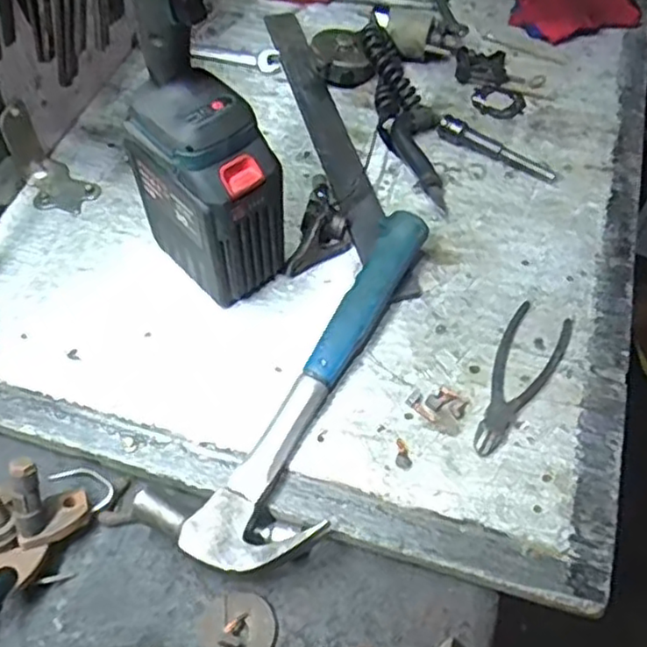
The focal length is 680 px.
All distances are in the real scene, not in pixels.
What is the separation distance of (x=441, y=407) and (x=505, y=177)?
283 millimetres

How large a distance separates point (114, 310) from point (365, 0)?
1.770 ft

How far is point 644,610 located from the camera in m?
1.400

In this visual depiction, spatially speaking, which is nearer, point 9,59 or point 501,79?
point 9,59

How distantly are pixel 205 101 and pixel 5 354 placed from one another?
270 millimetres

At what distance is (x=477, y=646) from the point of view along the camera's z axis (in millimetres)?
465

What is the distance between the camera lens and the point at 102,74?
752 mm

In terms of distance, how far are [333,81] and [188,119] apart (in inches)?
13.54

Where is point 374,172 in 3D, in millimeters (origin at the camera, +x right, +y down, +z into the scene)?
(52, -154, 690)

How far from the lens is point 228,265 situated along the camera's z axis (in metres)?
0.541

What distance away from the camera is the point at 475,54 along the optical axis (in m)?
0.798

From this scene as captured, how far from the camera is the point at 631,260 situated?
2.087 feet

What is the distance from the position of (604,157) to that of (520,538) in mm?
435

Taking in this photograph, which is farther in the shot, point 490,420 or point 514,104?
point 514,104

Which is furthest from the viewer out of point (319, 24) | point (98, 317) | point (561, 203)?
point (319, 24)

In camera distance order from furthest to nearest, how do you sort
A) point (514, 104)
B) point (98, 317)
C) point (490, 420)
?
point (514, 104) > point (98, 317) > point (490, 420)

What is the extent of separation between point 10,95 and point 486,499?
0.539 metres

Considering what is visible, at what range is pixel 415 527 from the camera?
48.6 centimetres

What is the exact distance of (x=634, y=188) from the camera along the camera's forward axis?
68.8 centimetres

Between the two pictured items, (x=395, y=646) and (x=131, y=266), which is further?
(x=131, y=266)

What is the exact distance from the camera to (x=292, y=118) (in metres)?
0.739

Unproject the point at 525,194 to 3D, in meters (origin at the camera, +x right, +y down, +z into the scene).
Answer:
(0.204, -0.130, 0.683)

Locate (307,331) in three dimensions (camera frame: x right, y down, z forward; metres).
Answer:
(-0.014, 0.007, 0.573)
